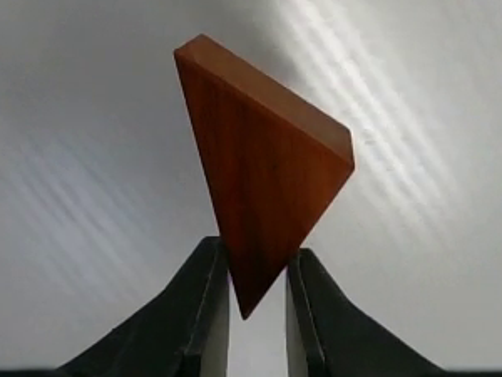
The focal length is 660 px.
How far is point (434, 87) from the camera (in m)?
0.19
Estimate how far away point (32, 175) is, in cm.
19.0
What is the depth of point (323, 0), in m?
0.18
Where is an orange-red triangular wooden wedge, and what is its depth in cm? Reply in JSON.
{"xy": [276, 156], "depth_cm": 12.5}
